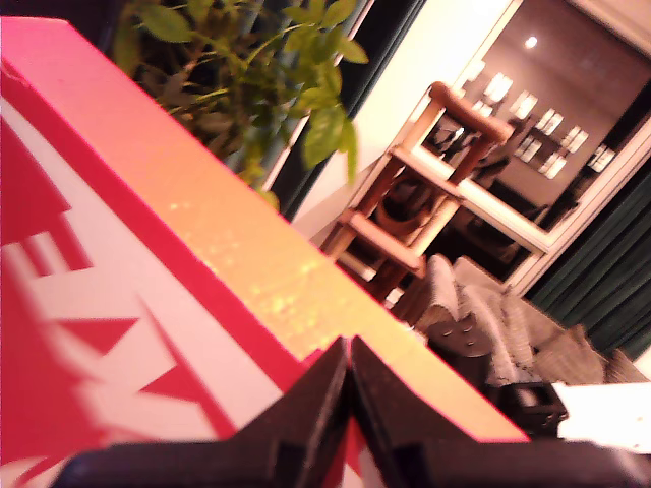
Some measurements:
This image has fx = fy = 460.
point (x=498, y=135) camera range (feet): 4.5
point (x=513, y=233) camera range (feet): 10.1
point (x=528, y=194) camera range (feet): 10.1
point (x=474, y=73) camera range (feet): 9.8
point (x=567, y=240) camera range (feet): 9.8
point (x=506, y=110) camera range (feet): 9.8
point (x=512, y=84) depth (from camera) (feet): 9.6
point (x=567, y=240)–point (x=528, y=194) distance (feet): 1.3
